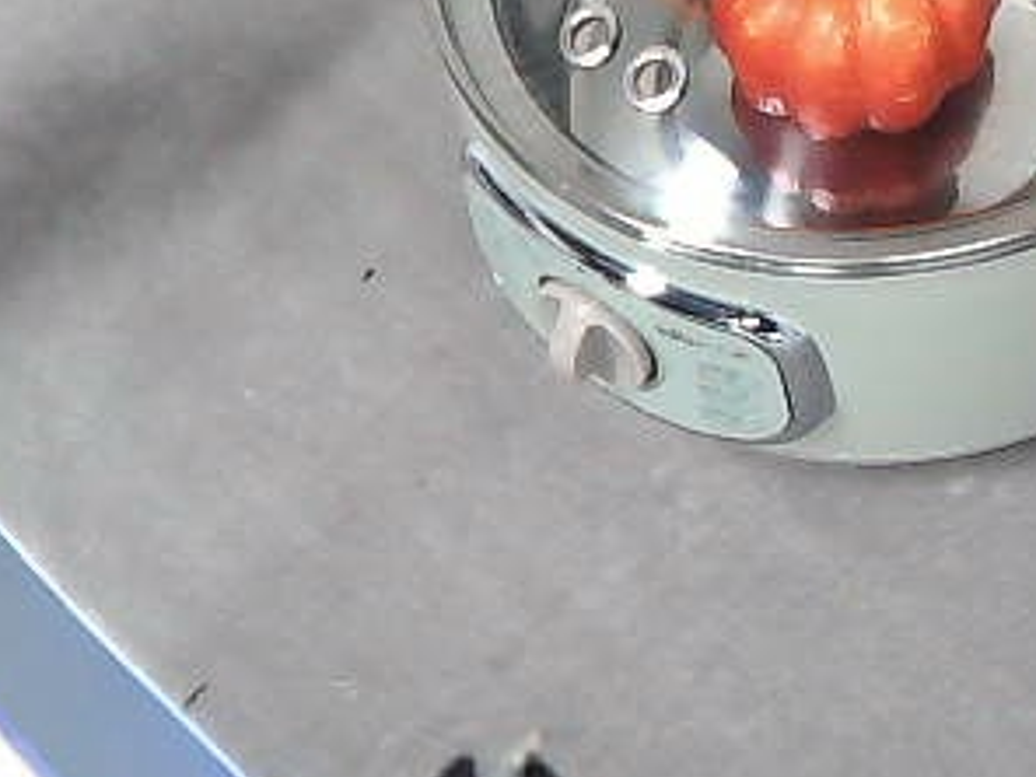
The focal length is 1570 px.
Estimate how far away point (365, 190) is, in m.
0.570
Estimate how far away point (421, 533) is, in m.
0.515
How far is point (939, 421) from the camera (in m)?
0.427
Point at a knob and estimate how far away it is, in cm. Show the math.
Location: (589, 341)
Opposite edges: (553, 320), (649, 384)
Span in the image = sqrt((649 - 553)^2 + (384 - 320)^2) = 115 px
Real span ≈ 3.1 cm
Depth = focal length * real span / span in the image = 1570 * 3.1 / 115 = 42.3 cm
